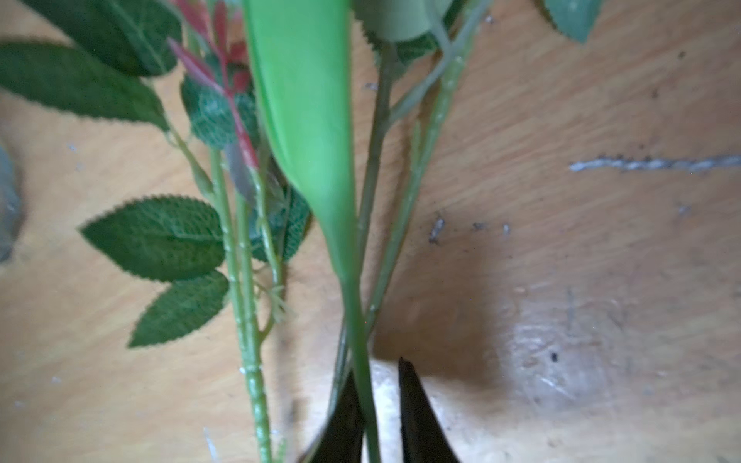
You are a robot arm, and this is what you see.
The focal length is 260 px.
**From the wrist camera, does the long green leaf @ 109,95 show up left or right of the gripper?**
Left, I think.

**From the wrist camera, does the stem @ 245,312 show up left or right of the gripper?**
Left, I think.

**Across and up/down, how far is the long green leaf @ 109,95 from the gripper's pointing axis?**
You'd move 7.6 cm left and 8.7 cm up.

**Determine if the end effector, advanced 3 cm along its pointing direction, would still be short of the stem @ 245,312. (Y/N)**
N

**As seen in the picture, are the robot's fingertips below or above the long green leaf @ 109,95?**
In the picture, the robot's fingertips are below the long green leaf @ 109,95.

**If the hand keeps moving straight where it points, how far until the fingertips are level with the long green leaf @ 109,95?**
Something like 1.8 cm.

